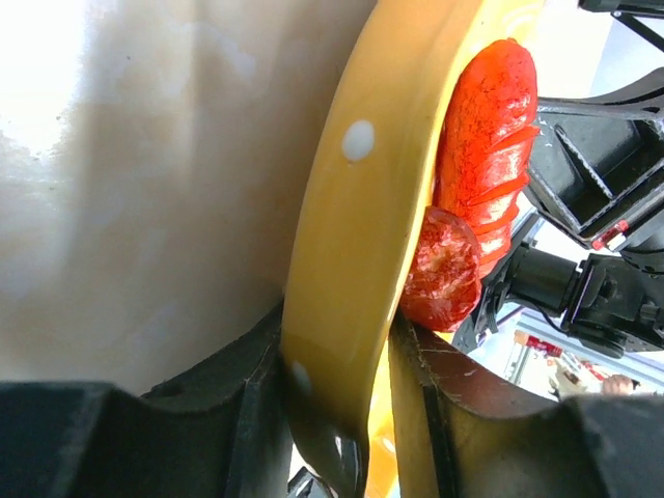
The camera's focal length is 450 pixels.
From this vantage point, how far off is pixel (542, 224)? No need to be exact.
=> It's about 531 mm away.
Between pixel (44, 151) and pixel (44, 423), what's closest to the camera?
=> Pixel (44, 423) sits closer.
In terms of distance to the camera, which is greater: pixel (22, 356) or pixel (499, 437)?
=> Pixel (22, 356) is more distant.
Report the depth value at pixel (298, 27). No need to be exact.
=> 105 mm, roughly.
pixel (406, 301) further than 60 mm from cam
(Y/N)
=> Y
